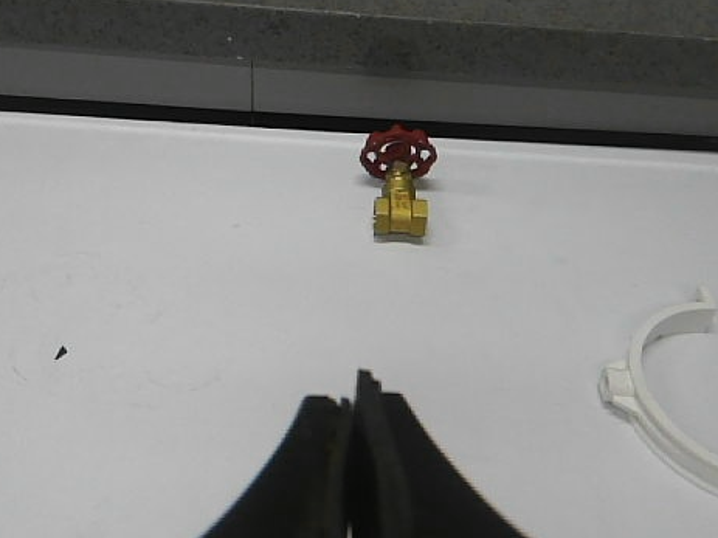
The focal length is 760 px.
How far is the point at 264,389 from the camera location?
1.317 ft

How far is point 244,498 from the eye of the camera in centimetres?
8.9

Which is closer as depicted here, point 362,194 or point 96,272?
point 96,272

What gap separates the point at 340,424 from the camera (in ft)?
0.376

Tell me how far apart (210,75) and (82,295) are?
19.9 cm

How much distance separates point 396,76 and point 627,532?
34.0 cm

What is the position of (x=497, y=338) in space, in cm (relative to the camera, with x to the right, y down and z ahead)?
(8.0, 4.0, 44.0)

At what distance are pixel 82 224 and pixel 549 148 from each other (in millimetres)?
343

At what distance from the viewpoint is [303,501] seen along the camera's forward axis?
88mm

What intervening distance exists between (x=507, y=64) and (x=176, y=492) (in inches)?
14.35

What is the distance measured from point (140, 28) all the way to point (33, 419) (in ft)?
0.915

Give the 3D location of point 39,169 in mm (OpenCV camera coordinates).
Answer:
(-218, -68, 520)

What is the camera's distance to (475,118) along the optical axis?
22.92 inches

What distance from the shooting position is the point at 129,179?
52.0 cm

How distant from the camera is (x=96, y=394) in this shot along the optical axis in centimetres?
39.1

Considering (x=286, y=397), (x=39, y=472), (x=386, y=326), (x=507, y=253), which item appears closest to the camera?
(x=39, y=472)

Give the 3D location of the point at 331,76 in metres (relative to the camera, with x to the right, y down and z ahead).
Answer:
(-0.020, -0.139, 0.552)

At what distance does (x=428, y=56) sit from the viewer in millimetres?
538

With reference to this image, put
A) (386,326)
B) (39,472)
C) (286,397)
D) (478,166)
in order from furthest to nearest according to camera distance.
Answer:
(478,166), (386,326), (286,397), (39,472)

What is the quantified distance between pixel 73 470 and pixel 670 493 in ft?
0.940

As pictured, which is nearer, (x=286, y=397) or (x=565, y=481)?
(x=565, y=481)

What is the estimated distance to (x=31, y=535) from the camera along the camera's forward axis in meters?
0.334
